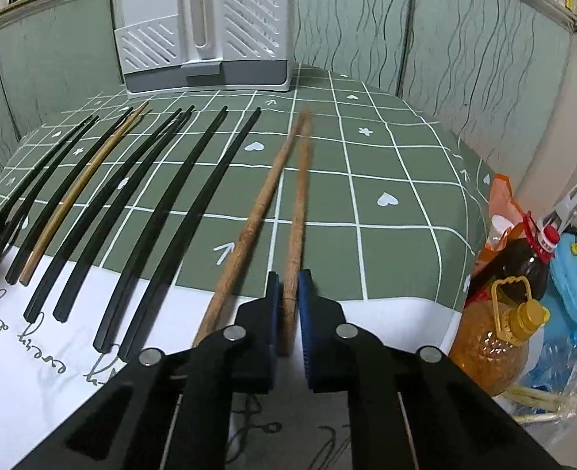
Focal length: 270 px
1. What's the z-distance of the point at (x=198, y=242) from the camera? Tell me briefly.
Estimated at 14.7 centimeters.
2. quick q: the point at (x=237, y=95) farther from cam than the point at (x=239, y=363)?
Yes
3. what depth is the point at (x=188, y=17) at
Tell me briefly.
23.2 centimeters.
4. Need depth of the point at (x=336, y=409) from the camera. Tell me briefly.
I'd estimate 9.1 centimeters.
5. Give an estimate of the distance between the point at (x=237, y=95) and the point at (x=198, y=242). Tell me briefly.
Roughly 22.2 centimeters.
